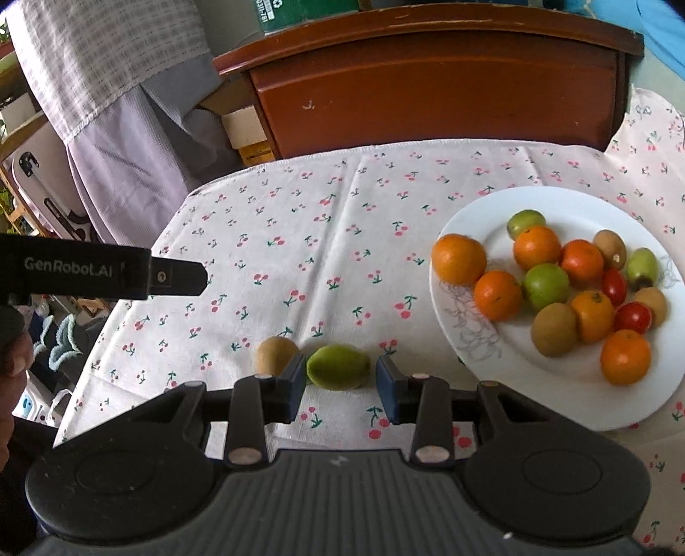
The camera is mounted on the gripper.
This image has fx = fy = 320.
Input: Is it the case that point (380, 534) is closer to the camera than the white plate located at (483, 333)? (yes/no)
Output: Yes.
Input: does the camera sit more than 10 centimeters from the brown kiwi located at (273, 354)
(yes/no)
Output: Yes.
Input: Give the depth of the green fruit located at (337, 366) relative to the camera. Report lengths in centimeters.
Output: 14.5 centimeters.
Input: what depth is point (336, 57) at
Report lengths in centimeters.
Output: 27.4 centimeters.
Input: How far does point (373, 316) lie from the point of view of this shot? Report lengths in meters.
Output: 0.206 meters.
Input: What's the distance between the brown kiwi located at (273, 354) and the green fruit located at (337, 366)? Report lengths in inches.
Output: 2.0 inches.
